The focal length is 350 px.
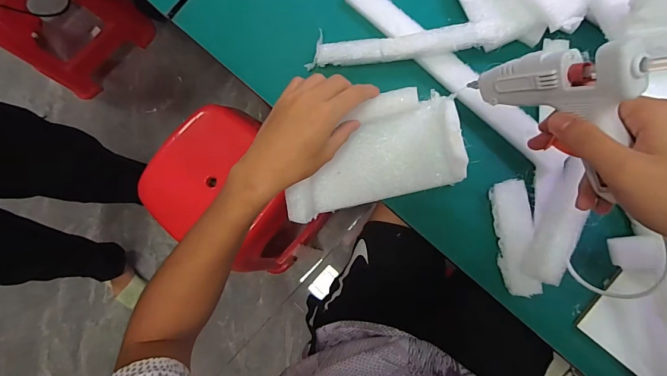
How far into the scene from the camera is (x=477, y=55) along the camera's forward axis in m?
0.423

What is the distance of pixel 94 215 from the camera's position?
1.306 metres

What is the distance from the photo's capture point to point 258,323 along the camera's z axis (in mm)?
1207

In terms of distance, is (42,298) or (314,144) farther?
(42,298)

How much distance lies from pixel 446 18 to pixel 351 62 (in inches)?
5.43

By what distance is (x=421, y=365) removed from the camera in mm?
443

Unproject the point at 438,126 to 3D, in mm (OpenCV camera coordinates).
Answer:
(119, -70, 399)

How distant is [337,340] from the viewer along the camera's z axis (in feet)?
1.746

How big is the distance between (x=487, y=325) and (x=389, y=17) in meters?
0.460

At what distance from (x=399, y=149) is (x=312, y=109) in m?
0.136

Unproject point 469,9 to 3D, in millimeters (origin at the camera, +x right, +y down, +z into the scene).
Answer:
(162, -212, 419)

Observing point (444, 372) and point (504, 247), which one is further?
point (444, 372)

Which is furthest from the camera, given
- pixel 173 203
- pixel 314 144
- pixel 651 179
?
pixel 173 203

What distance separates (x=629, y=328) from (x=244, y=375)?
3.679ft

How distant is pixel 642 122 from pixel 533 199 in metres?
0.184

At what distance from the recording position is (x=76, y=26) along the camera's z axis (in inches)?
56.96

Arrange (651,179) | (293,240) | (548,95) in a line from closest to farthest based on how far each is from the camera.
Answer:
(651,179) → (548,95) → (293,240)

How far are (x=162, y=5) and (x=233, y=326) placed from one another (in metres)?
1.037

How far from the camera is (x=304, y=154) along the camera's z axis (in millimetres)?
321

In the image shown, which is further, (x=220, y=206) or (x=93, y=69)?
(x=93, y=69)

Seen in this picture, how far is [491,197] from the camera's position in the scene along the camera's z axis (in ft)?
1.312

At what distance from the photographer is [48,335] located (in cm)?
133.9

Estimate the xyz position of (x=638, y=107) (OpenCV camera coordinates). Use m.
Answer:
(0.197, -0.052, 0.227)
